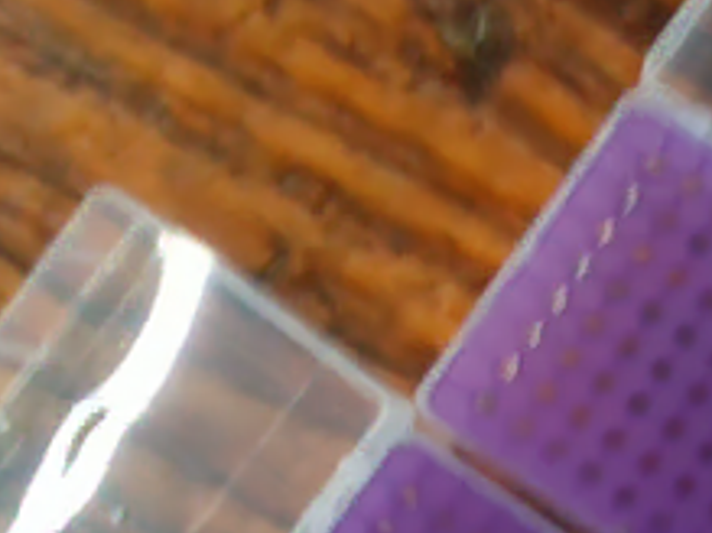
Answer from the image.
Please report the distance between the lens and the spot at pixel [30, 492]. Roughly is fine.
=> In this image, the depth of the spot at pixel [30, 492] is roughly 36cm.
Please report the distance between the lens and the spot at pixel [17, 336]. Roughly is fine.
=> In this image, the depth of the spot at pixel [17, 336] is roughly 36cm.
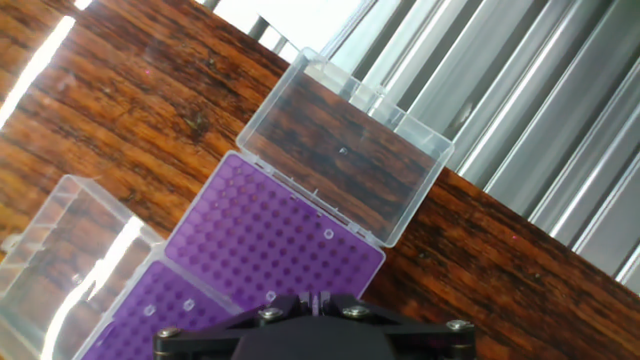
Please report the distance between the lens and the ribbed metal tabletop @ [520, 110]. Roughly is fine.
=> In this image, the depth of the ribbed metal tabletop @ [520, 110] is roughly 33cm.
Please report the distance between the lens and the spot at pixel [1, 125]. Roughly is fine.
=> In this image, the depth of the spot at pixel [1, 125] is roughly 34cm.
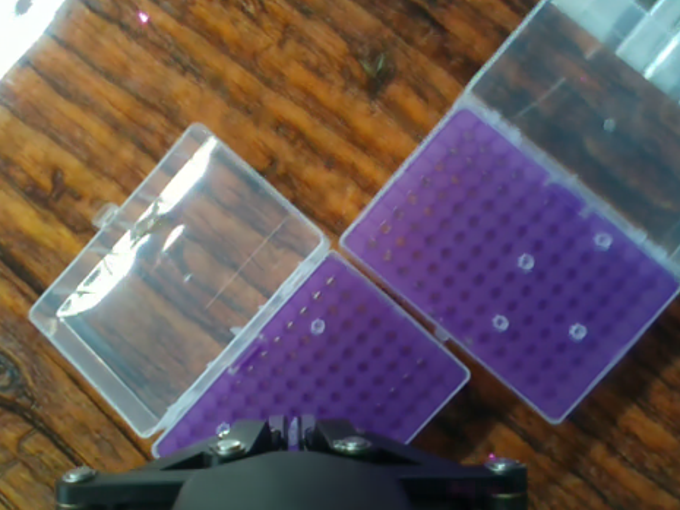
Please report the distance between the lens and the spot at pixel [236, 236]. Roughly is fine.
=> In this image, the depth of the spot at pixel [236, 236] is roughly 33cm.
Please report the distance between the lens and the open lids @ [183, 275]. Roughly is fine.
=> In this image, the depth of the open lids @ [183, 275] is roughly 33cm.
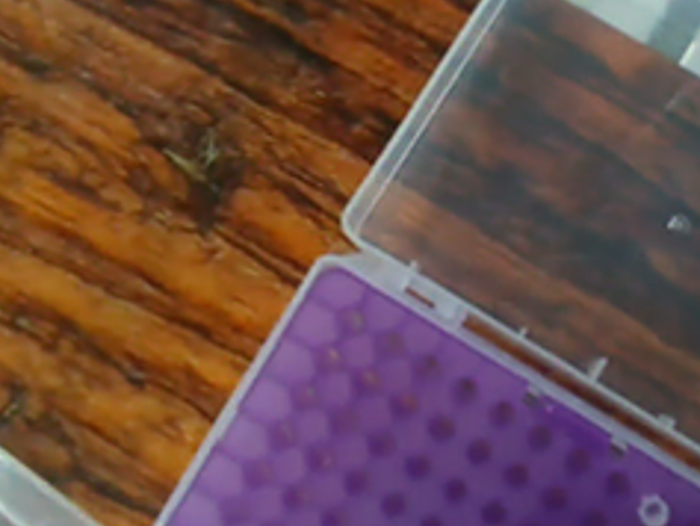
Please report the distance between the lens and the spot at pixel [559, 282]. Roughly is fine.
=> In this image, the depth of the spot at pixel [559, 282] is roughly 31cm.
Please report the distance between the lens and the spot at pixel [75, 518]. Roughly is fine.
=> In this image, the depth of the spot at pixel [75, 518] is roughly 33cm.
